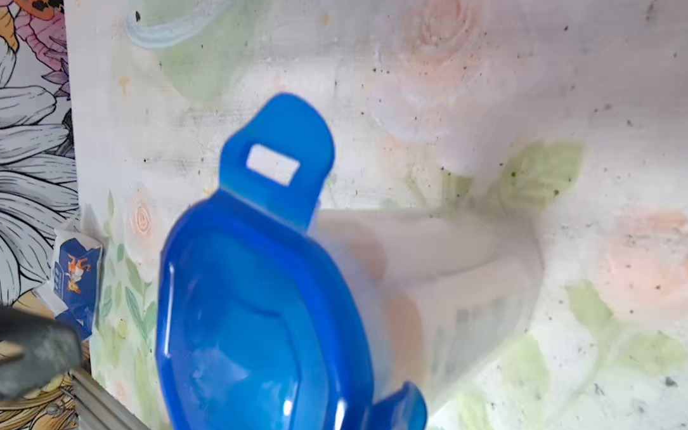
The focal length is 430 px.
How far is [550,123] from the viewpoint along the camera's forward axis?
0.199 metres

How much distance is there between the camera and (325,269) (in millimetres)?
101

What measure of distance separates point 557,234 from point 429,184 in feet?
0.255

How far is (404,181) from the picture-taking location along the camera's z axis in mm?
259

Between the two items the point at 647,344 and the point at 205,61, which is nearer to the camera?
the point at 647,344

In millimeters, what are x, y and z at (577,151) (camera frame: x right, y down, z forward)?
(111, -28, 191)

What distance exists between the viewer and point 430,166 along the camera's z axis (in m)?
0.246

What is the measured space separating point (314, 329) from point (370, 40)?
0.214 meters

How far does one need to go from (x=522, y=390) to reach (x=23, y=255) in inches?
26.97

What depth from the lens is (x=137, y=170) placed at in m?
0.494

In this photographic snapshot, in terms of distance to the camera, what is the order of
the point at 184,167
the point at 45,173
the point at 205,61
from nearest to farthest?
the point at 205,61, the point at 184,167, the point at 45,173

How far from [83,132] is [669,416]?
645 millimetres

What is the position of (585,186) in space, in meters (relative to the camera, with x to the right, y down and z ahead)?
(0.115, -0.013, 0.189)

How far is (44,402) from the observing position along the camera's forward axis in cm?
67.9

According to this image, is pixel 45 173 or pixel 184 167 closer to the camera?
pixel 184 167

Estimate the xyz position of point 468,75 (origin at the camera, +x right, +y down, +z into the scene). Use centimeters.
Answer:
(6.8, -6.9, 22.7)

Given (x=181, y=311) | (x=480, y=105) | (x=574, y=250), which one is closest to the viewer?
(x=181, y=311)

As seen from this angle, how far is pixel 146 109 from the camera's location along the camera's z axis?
469 millimetres

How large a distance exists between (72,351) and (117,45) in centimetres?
41.8

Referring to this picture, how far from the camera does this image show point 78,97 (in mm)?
585

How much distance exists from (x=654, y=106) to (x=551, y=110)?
1.71 inches

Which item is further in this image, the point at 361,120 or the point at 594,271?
the point at 361,120

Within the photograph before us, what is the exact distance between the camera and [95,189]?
0.577 m
